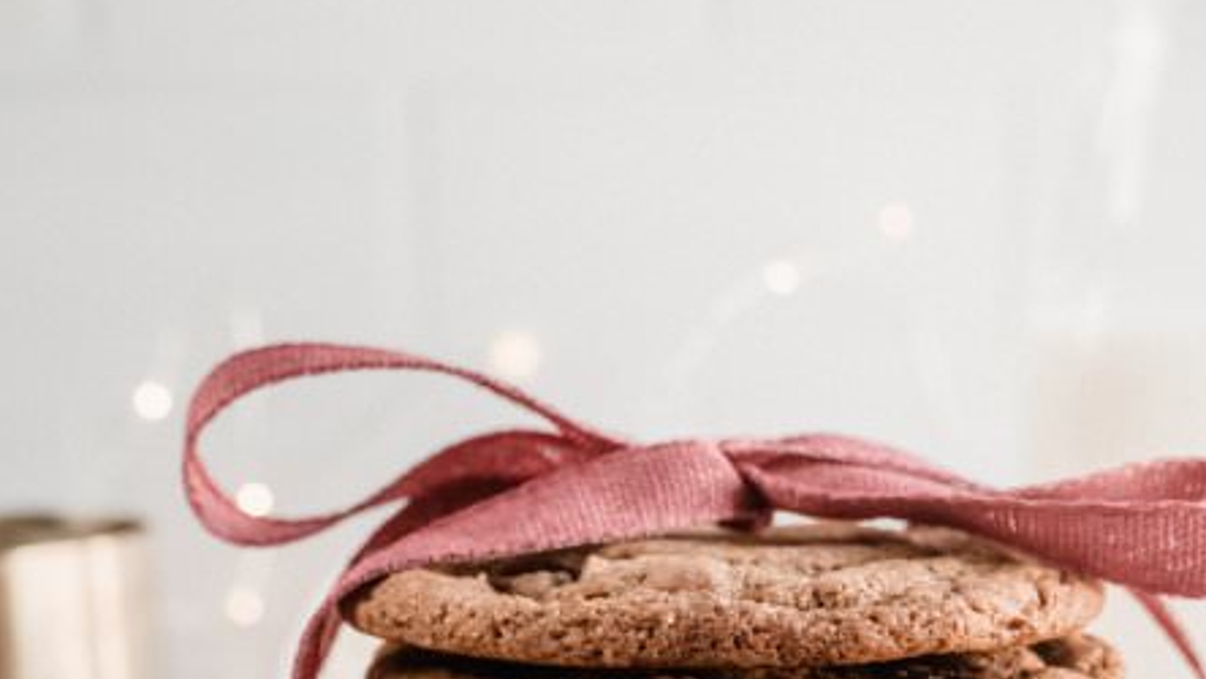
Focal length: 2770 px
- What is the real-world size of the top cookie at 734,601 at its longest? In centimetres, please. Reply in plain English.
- 8.9cm, roughly.
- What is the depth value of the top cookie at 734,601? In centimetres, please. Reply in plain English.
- 31.9cm.
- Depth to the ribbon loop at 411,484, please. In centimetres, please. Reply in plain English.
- 37.0cm, roughly.
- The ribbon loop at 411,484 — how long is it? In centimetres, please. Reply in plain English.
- Roughly 5.7cm.
